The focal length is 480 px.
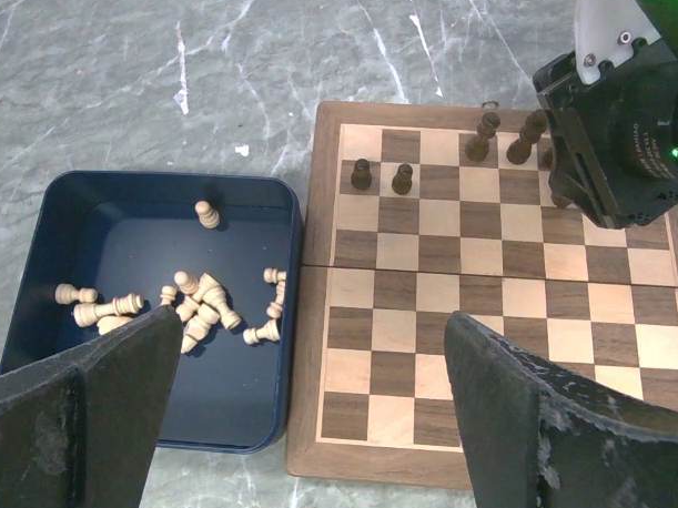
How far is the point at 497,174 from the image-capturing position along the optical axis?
375 millimetres

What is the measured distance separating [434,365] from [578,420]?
0.267 metres

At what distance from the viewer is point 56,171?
0.410 metres

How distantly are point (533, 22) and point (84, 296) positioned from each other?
46.0cm

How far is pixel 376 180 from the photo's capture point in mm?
374

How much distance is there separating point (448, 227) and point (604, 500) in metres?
0.306

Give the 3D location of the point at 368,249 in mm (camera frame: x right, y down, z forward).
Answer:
(22, -4, 357)

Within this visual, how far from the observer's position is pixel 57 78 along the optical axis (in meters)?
0.440

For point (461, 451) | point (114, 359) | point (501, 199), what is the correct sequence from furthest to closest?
1. point (501, 199)
2. point (461, 451)
3. point (114, 359)

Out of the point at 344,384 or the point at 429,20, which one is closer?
the point at 344,384

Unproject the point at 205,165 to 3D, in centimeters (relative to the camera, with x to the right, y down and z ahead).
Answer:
(-11.4, -7.5, 40.9)

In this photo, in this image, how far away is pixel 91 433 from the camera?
0.093 meters

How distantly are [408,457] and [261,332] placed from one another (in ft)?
0.438

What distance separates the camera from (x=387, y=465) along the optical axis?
311 millimetres

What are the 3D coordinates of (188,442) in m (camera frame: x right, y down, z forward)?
(-0.108, 0.135, 0.338)

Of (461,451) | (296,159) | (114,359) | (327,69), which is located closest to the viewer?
(114,359)

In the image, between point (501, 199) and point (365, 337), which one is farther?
point (501, 199)

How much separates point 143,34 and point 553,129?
38.2cm

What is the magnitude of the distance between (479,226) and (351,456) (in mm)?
188

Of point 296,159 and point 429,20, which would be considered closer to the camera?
point 296,159

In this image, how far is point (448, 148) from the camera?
0.383 meters

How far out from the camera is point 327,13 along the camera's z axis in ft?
1.505

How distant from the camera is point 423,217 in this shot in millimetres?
364
